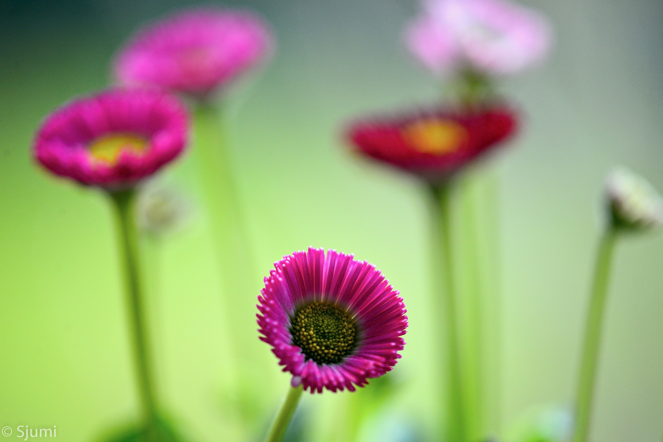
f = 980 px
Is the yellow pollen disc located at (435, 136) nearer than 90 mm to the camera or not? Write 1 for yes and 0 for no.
0
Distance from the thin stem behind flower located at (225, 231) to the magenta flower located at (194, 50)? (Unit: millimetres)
Approximately 35 mm.
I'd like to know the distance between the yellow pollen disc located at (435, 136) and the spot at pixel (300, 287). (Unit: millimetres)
Somewhere around 64 mm.
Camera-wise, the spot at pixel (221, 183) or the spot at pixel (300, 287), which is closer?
The spot at pixel (300, 287) is closer.
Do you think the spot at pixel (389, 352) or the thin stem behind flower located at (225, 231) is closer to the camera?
The nearer one is the spot at pixel (389, 352).
